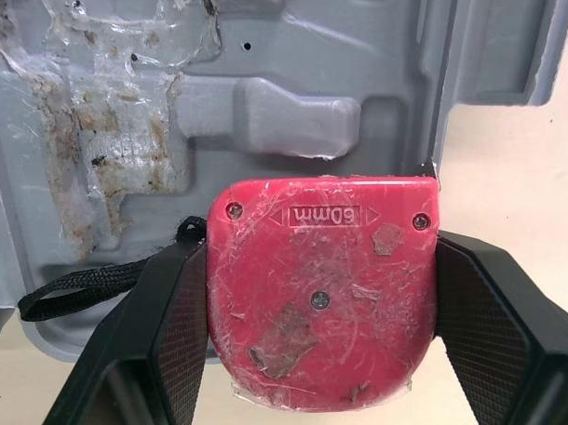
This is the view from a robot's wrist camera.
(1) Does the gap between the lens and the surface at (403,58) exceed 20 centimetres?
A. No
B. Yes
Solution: A
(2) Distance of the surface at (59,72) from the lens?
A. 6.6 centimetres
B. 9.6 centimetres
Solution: B
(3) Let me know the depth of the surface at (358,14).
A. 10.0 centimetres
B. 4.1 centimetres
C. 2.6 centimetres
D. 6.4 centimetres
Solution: A
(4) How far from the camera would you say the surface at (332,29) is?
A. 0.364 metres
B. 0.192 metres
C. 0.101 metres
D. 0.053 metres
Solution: C
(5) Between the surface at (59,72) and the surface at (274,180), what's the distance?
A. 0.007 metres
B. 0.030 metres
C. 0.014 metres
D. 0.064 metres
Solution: D
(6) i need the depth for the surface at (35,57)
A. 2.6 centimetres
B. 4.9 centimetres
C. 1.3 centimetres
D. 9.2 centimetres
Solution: D
